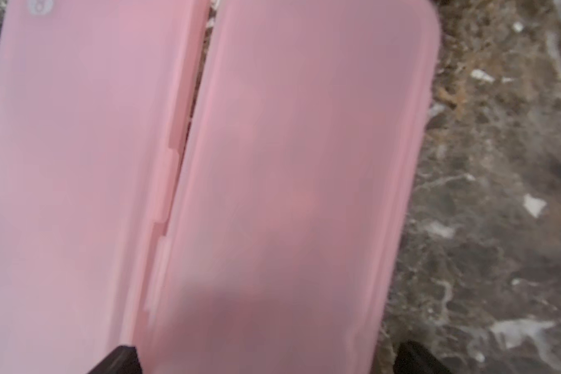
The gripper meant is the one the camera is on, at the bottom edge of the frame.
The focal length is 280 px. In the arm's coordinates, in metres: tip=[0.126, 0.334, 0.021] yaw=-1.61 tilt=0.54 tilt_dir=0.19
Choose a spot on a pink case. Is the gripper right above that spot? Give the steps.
Pink case: pixel (103, 28)
Spot straight below the gripper: (263, 362)
Gap right in the image ~ -0.058 m
Gap up in the image ~ 0.110 m
Image right, in the arm's axes = (cos(yaw), sin(yaw)) = (cos(-1.61), sin(-1.61)) = (-0.039, -0.999)
Image up, in the arm's axes = (-sin(yaw), cos(yaw)) = (0.999, -0.039)
Move = gap right * image right + gap up * image up = -0.058 * (-0.039, -0.999) + 0.110 * (0.999, -0.039) = (0.112, 0.054) m
Target = tip + move = (0.126, 0.334) + (0.112, 0.054) = (0.238, 0.388) m
Distance to move = sqrt(0.112**2 + 0.054**2) = 0.124 m
Lined up (within 0.02 m)? 0.124 >= 0.02, so no
